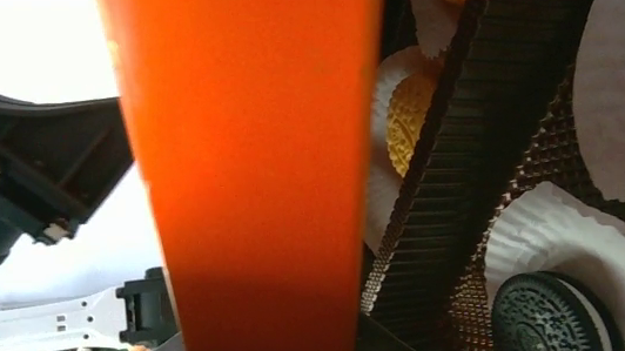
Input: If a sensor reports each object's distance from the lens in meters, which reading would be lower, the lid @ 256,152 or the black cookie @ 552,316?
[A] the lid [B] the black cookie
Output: A
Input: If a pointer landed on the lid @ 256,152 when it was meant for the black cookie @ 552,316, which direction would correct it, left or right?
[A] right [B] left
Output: A
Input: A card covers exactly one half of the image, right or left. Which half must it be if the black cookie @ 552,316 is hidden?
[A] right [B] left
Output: A
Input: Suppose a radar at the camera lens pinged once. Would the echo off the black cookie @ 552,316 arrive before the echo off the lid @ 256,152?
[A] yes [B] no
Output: B
